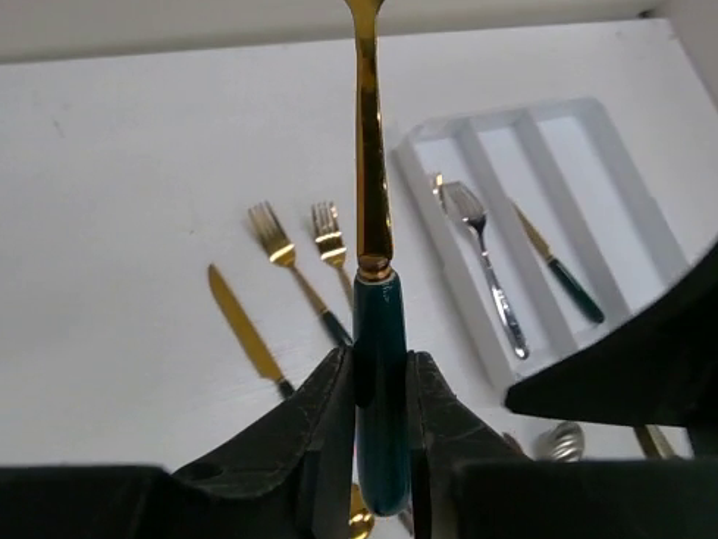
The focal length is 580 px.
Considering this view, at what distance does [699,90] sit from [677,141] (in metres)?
0.119

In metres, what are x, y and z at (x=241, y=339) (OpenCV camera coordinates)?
(-0.095, 0.058, 0.473)

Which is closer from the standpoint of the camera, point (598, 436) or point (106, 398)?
point (106, 398)

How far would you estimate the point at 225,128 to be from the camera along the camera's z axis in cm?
54.3

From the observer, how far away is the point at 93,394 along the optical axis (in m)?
0.430

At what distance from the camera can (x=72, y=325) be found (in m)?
0.444

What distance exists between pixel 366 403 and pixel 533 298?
0.464m

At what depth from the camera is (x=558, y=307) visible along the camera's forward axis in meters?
0.547

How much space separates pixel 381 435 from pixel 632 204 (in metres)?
0.604

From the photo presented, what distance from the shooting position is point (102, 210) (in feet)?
1.586

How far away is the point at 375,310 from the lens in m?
0.128

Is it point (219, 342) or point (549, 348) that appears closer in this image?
point (219, 342)

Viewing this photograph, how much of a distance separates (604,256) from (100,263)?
472 millimetres

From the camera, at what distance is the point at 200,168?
0.521 metres

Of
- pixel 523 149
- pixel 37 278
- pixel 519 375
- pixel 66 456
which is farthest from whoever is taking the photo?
pixel 523 149

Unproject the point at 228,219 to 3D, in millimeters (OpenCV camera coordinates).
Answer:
(-112, -43, 511)

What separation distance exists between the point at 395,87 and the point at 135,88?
0.836 feet

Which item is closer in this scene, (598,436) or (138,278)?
(138,278)

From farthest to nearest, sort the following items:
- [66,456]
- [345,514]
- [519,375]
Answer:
[519,375], [66,456], [345,514]

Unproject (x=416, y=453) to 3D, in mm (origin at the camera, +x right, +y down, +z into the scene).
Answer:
(8, 26, 81)

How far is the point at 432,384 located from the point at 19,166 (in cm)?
47.4

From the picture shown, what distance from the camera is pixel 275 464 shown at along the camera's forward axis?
0.251 ft

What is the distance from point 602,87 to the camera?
0.718 meters
